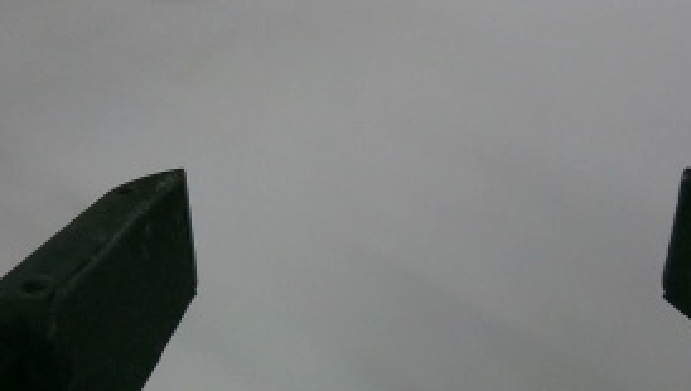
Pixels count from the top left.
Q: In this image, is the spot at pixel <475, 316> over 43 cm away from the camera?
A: No.
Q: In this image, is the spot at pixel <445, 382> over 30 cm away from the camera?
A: No.
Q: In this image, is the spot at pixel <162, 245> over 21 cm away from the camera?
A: No.
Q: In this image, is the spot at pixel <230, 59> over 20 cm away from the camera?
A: Yes.
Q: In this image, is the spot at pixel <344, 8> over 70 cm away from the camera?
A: No.
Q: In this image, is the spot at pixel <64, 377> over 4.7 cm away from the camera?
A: Yes.
